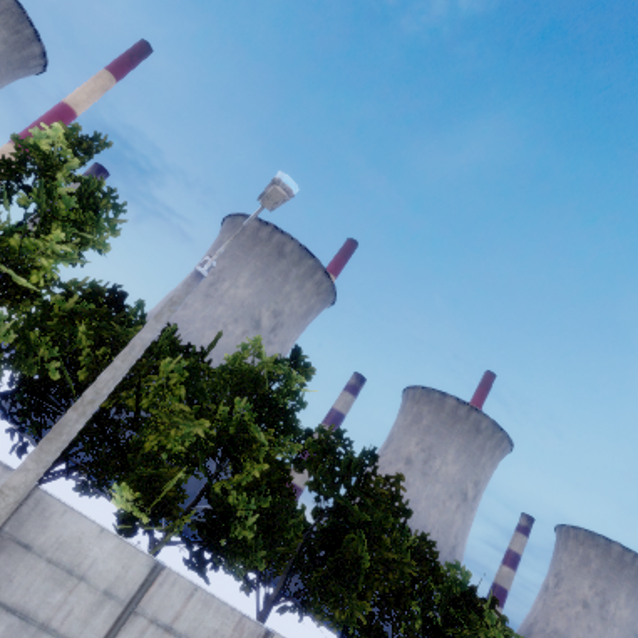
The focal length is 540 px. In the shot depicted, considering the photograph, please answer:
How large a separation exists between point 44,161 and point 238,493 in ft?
36.1

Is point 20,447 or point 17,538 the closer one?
point 17,538

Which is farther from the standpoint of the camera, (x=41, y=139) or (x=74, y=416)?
(x=41, y=139)

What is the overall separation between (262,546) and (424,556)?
8.84 metres

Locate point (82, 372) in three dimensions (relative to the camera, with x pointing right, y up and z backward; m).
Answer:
(-6.21, -1.36, -14.82)

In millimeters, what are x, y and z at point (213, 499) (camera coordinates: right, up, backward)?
(-3009, -5212, -16248)

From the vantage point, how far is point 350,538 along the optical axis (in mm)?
16897

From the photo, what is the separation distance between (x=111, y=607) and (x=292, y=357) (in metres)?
8.36

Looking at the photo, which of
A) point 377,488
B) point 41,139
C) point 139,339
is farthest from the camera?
point 377,488

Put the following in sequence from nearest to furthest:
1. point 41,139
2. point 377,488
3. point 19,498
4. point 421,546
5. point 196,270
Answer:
point 19,498, point 196,270, point 41,139, point 377,488, point 421,546

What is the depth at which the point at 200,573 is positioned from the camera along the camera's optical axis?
15149 millimetres

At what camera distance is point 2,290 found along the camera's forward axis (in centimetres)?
1402

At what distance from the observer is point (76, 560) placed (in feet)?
36.5

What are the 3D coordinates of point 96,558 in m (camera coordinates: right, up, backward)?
(-4.36, -4.69, -11.27)

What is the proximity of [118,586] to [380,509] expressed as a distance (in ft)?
32.2

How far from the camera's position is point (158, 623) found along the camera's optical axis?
1162 centimetres

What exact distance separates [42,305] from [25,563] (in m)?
8.43

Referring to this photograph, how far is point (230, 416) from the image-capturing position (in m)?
16.1

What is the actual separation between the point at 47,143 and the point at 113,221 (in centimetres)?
271

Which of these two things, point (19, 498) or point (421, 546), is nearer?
point (19, 498)

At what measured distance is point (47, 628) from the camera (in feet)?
35.6

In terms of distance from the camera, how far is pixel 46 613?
10874 millimetres

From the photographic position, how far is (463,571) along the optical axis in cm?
2422
